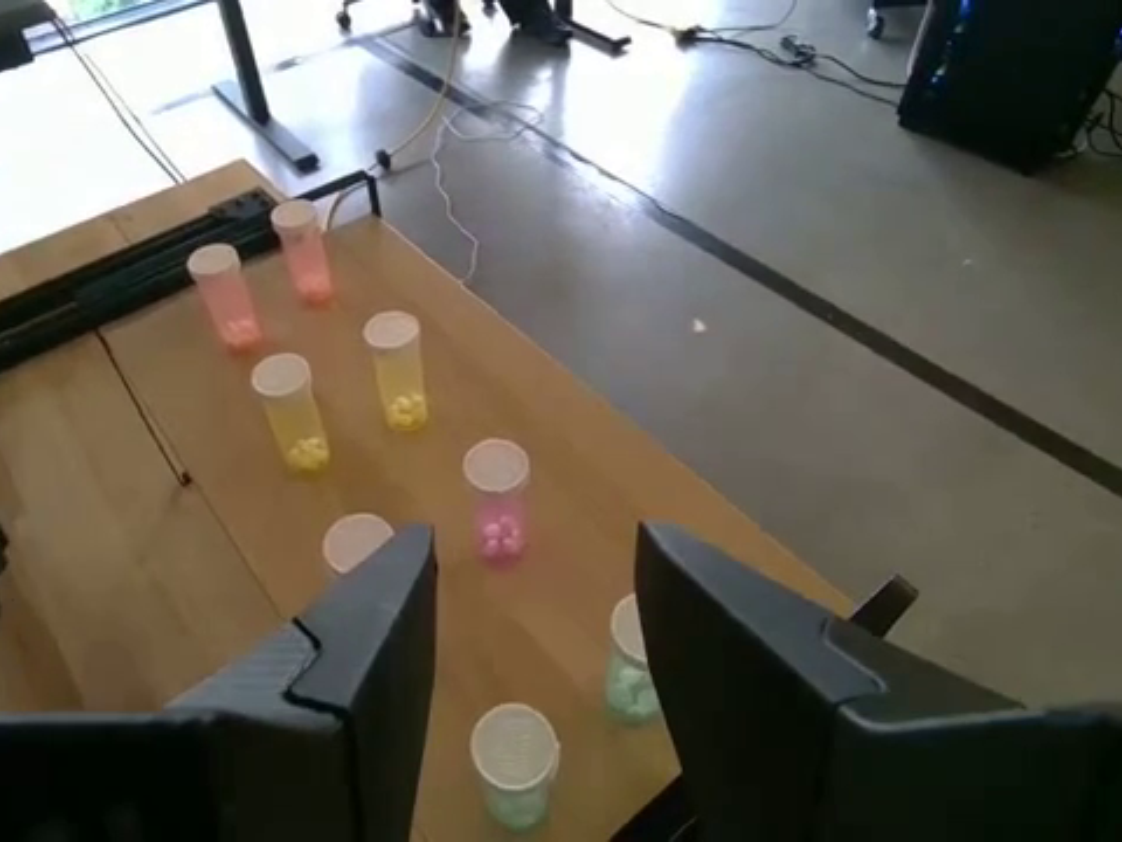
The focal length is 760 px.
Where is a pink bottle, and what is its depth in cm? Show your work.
Pixel: (298, 221)
Edge pixels: (290, 201), (316, 305)
Size in pixels = √((316 - 290)² + (305 - 201)²) = 107 px
Physical size ≈ 6.4 cm
Depth = focal length × physical size / size in pixels = 760 × 6.4 / 107 = 45.5 cm
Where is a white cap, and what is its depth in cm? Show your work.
Pixel: (515, 744)
Edge pixels: (495, 710), (534, 787)
Size in pixels = √((534 - 495)² + (787 - 710)²) = 86 px
Physical size ≈ 2.5 cm
Depth = focal length × physical size / size in pixels = 760 × 2.5 / 86 = 22.1 cm
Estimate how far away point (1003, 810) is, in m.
0.044
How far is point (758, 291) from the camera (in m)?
1.972
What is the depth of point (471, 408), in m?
0.404
